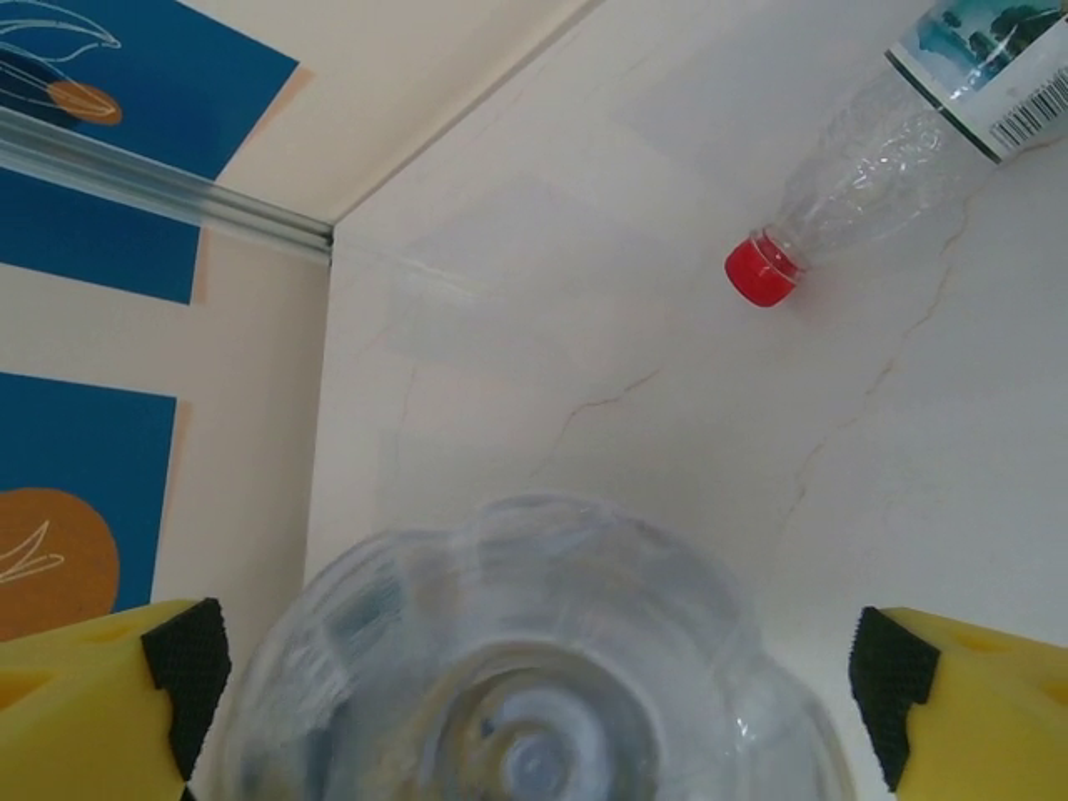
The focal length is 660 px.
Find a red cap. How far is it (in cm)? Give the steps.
Pixel: (761, 274)
Endpoints: (738, 248), (785, 297)
Size in the image = sqrt((785 - 738)**2 + (297 - 248)**2) = 68 px
True size ~ 3.1 cm
Distance = focal length * true size / size in the image = 660 * 3.1 / 68 = 30.1 cm
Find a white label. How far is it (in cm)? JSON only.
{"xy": [988, 59], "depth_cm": 20.8}
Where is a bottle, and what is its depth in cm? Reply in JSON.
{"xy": [970, 90], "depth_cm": 21.3}
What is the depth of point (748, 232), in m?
0.338
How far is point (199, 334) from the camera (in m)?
0.739
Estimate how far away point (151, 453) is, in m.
0.684
